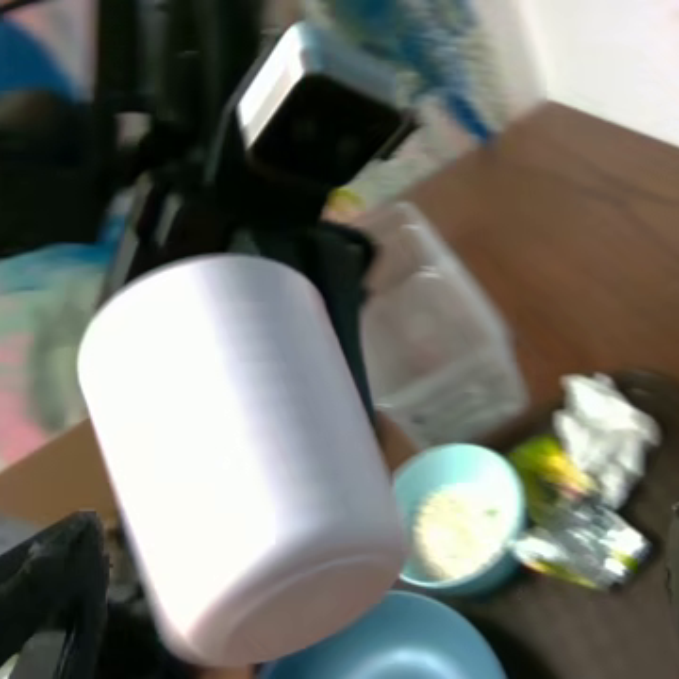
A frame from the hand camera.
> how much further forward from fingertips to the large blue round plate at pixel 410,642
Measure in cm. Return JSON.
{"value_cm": 22.9}
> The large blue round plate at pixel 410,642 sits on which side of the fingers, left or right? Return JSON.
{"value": "right"}
